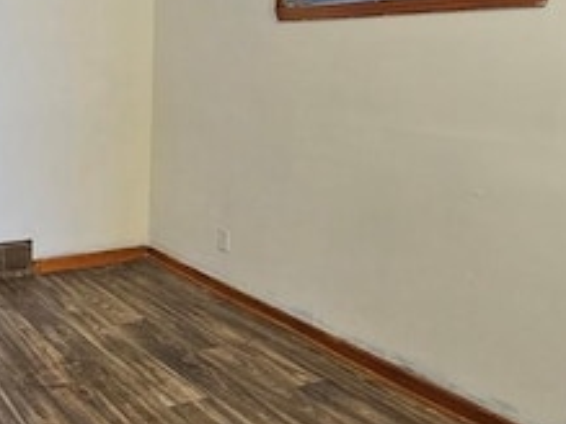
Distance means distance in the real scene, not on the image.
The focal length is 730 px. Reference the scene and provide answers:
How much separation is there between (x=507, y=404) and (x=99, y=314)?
1.62 meters

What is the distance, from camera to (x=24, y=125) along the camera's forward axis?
11.7 feet

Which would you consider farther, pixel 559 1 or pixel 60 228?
pixel 60 228

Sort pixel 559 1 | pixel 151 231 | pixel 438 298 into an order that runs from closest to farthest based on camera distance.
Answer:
pixel 559 1 → pixel 438 298 → pixel 151 231

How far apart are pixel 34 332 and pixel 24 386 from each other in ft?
1.68

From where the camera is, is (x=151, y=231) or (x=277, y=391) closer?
(x=277, y=391)

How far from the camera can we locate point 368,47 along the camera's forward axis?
9.38 feet

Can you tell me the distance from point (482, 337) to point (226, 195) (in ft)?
4.43

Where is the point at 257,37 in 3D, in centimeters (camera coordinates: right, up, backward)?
(-12, 76, -327)

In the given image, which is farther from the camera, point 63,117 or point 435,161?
point 63,117

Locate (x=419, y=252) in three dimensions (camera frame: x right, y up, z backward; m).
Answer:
(0.44, -0.13, -2.81)

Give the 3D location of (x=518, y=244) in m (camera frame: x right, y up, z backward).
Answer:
(0.67, -0.09, -2.55)

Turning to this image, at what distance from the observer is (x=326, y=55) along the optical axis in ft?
9.83

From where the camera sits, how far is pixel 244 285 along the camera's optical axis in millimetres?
3528

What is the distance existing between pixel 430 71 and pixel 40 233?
2.12 metres

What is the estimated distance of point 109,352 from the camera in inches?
113

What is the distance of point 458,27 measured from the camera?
259cm

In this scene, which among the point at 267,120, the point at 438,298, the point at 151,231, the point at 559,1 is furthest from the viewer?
the point at 151,231

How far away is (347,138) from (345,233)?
372mm

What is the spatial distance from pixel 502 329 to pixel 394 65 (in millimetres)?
942

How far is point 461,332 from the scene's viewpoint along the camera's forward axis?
272cm

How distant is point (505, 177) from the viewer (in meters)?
2.55

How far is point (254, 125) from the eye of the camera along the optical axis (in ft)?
11.0
